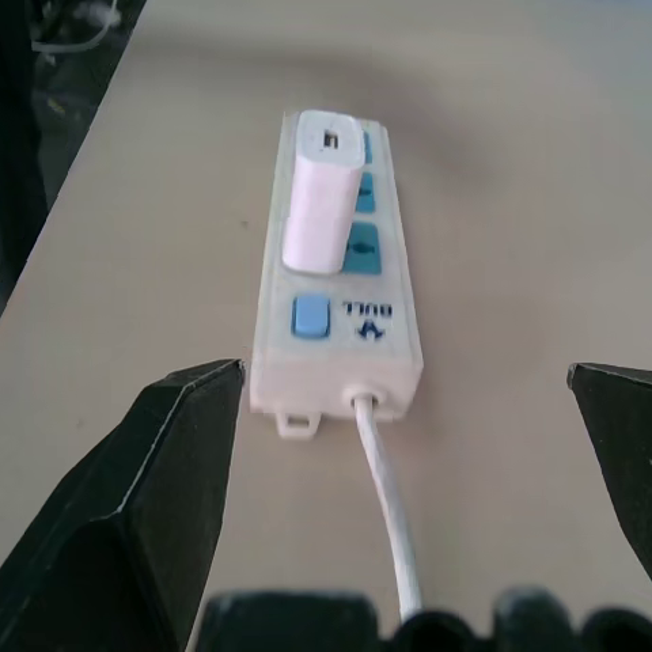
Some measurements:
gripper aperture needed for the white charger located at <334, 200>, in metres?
0.021
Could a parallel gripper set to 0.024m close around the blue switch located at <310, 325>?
yes
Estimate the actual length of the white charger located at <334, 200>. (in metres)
0.057
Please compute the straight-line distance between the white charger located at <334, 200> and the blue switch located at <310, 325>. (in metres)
0.041
